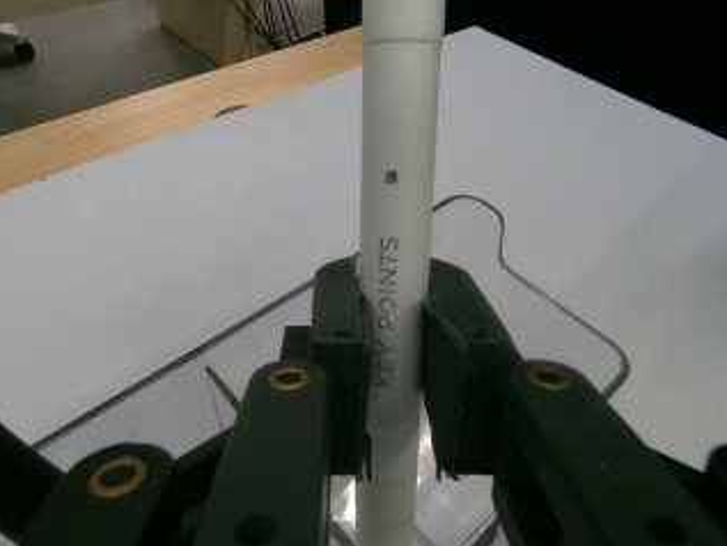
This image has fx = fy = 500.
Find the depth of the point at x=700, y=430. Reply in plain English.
It's 21.3 cm away.
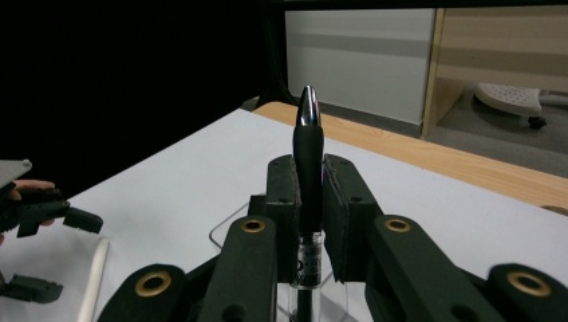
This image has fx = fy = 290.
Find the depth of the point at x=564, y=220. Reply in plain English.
It's 29.9 cm away.
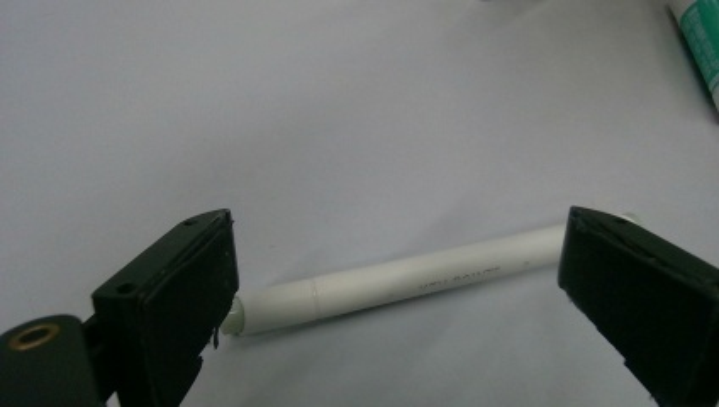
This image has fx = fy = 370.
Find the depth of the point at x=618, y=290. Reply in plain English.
It's 7.3 cm away.
